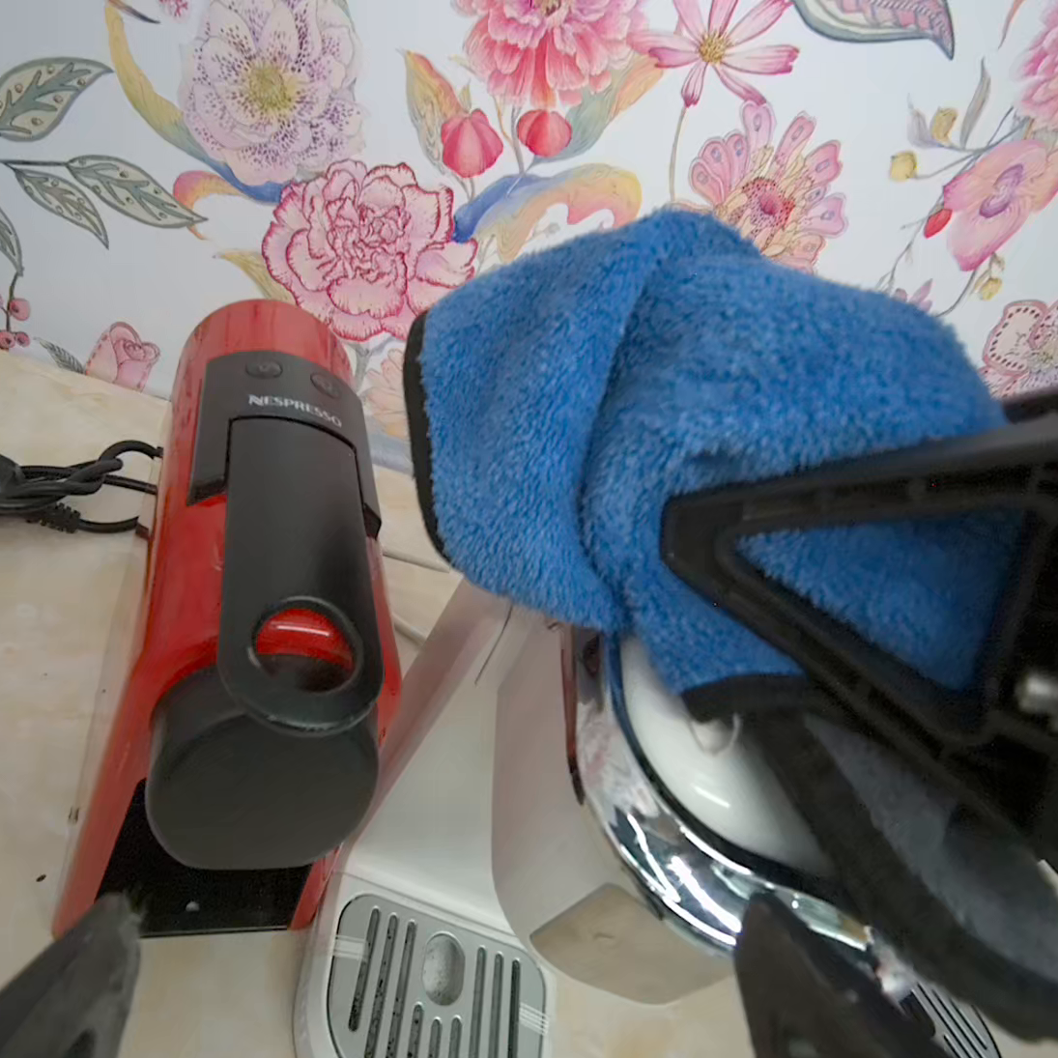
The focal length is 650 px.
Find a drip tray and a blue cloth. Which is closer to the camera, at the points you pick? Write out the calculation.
Drip tray: at (433, 992), depth ~ 29.2 cm
Blue cloth: at (639, 368), depth ~ 12.8 cm
Compare the depths: 12.8 < 29.2
Closer: blue cloth
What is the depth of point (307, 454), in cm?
20.9
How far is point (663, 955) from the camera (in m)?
0.160
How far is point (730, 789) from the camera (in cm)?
13.3
